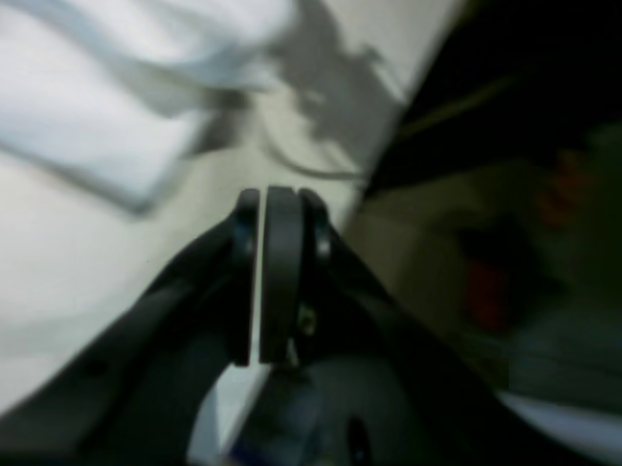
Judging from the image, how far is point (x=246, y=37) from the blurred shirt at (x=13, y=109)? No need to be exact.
12 centimetres
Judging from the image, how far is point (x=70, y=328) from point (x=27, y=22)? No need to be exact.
12 centimetres
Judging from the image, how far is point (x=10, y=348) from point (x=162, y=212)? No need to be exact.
8 centimetres
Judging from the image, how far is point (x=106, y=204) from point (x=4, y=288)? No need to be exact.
5 centimetres
